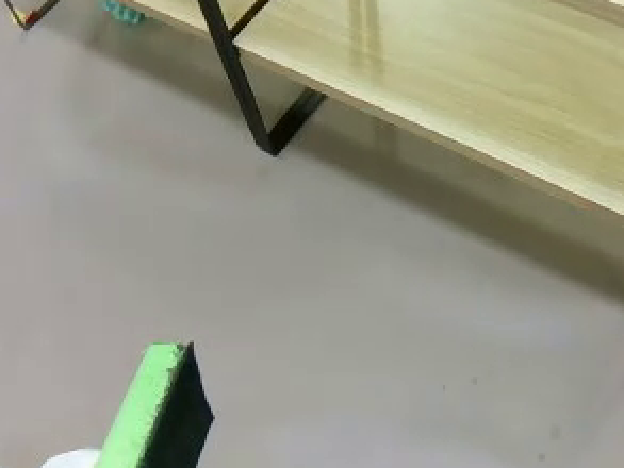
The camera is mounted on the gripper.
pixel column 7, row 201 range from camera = 78.8 centimetres
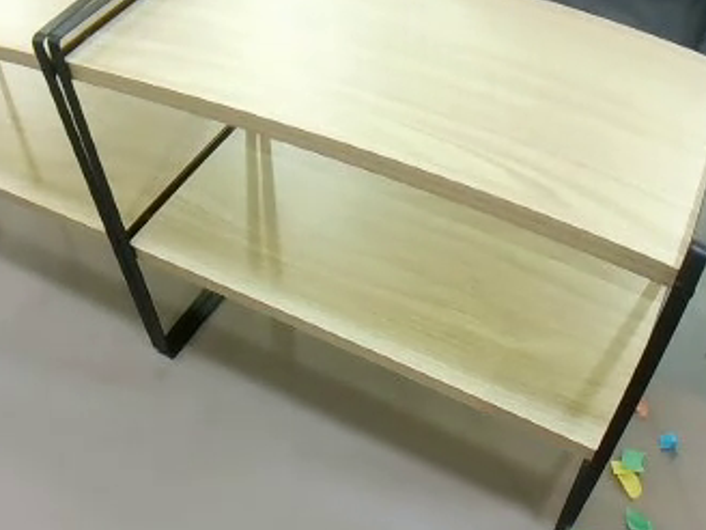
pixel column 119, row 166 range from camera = 67.4 centimetres
